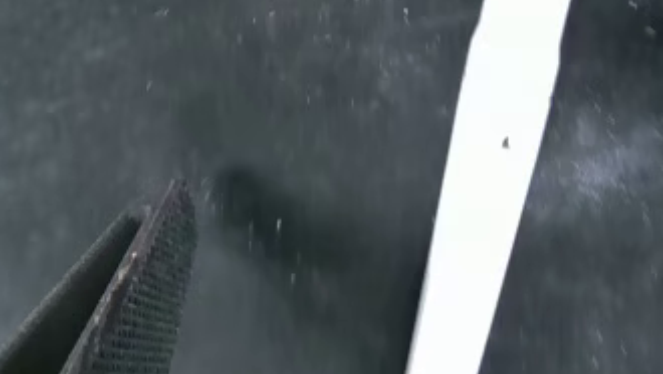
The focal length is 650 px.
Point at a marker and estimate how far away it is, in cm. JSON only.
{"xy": [511, 63], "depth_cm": 11.7}
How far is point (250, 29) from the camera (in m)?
0.13
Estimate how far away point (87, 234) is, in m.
0.15
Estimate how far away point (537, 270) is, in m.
0.15
